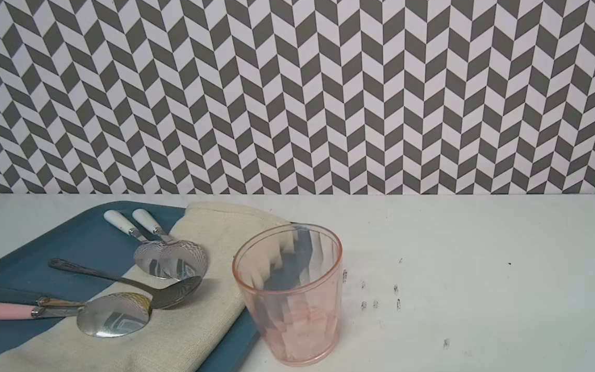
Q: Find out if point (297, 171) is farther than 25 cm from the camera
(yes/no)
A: Yes
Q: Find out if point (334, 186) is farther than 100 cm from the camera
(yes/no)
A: No
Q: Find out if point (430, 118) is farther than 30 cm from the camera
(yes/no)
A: Yes
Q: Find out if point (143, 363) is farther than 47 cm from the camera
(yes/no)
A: No
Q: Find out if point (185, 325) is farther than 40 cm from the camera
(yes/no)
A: No
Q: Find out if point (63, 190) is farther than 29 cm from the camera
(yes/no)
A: Yes
